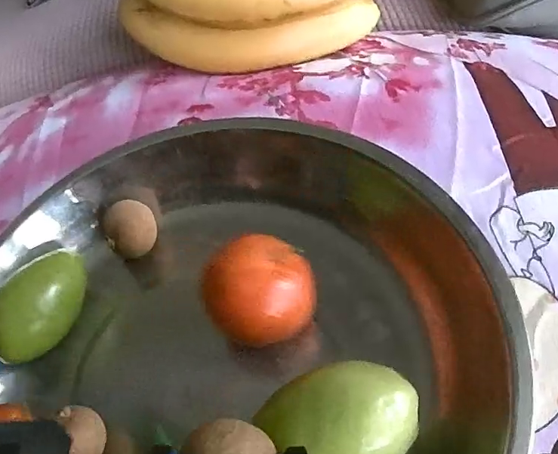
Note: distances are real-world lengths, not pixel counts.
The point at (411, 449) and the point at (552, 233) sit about 0.13 m from each other.
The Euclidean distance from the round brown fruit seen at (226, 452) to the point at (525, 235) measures 0.17 m.
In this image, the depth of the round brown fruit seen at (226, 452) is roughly 0.11 m.
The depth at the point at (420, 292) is 0.18 m.
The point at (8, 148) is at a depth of 0.28 m.
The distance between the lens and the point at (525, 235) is 0.20 m.
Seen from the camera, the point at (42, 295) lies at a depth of 0.17 m.
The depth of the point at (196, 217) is 0.22 m.
